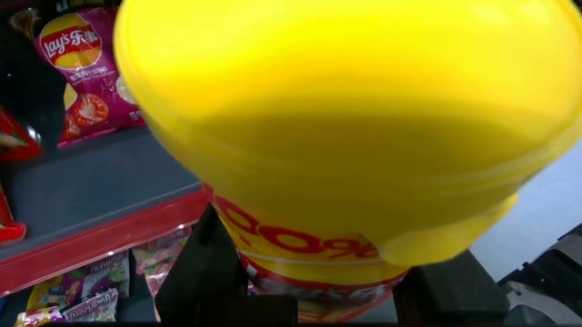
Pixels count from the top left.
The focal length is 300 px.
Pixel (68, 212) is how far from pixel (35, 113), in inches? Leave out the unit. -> 7.9
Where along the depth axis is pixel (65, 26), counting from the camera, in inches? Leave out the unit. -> 15.0
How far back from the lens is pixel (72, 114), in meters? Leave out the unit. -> 0.406
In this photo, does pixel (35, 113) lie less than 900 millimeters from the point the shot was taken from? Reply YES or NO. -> YES
